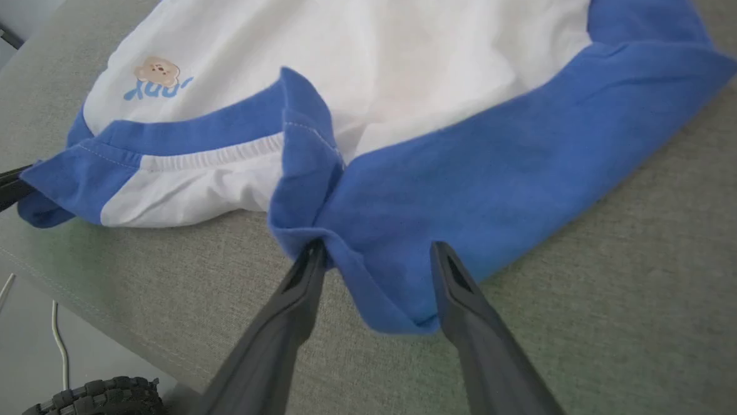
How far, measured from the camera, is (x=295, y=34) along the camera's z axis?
8.53 inches

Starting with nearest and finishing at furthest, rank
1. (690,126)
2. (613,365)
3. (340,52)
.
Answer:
(613,365) < (690,126) < (340,52)

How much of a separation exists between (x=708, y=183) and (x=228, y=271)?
21.9 centimetres

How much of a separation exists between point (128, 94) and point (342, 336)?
0.728 feet

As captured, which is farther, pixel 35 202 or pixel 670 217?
pixel 35 202

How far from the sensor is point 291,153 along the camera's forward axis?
11.9cm

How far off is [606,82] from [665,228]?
0.198 ft

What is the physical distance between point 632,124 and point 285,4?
0.223 m

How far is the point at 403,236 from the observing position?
0.413 ft

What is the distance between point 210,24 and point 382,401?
0.881 ft

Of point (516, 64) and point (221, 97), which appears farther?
point (221, 97)

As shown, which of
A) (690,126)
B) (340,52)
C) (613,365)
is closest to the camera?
(613,365)

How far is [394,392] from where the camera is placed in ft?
0.384

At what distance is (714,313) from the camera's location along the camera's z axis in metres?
0.092

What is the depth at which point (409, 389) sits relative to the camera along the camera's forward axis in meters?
0.116

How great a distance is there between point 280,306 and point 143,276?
0.527 feet

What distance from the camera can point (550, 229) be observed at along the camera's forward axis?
0.385 feet

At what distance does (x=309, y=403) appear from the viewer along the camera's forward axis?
0.127 metres

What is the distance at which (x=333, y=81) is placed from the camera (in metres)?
0.183

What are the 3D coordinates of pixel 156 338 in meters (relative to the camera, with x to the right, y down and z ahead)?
(-0.118, 0.072, 0.167)

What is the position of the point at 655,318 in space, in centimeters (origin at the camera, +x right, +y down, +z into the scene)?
(10.0, 3.8, 9.8)

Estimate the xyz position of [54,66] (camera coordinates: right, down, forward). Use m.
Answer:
(-0.337, -0.152, 0.341)
